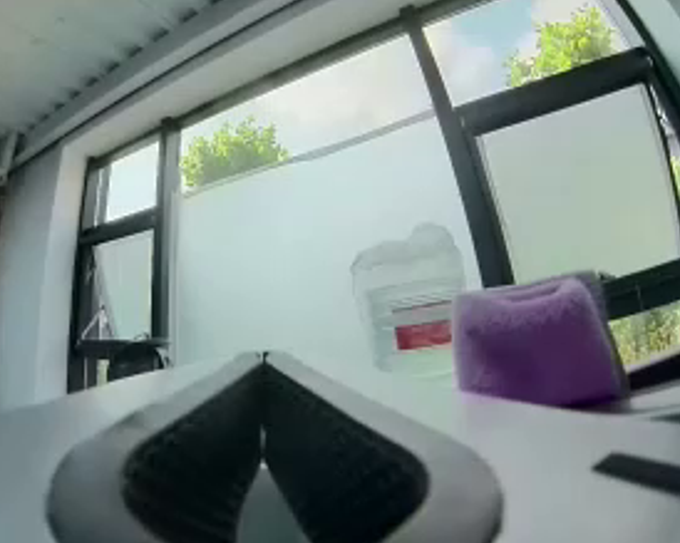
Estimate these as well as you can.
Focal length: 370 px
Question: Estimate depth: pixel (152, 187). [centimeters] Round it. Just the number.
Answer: 229

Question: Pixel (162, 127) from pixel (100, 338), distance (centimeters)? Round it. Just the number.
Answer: 157

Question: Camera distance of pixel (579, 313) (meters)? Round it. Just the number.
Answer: 0.14

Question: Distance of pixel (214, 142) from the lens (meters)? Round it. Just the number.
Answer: 2.08

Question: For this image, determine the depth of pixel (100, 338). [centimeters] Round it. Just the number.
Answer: 234

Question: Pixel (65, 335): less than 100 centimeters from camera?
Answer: No

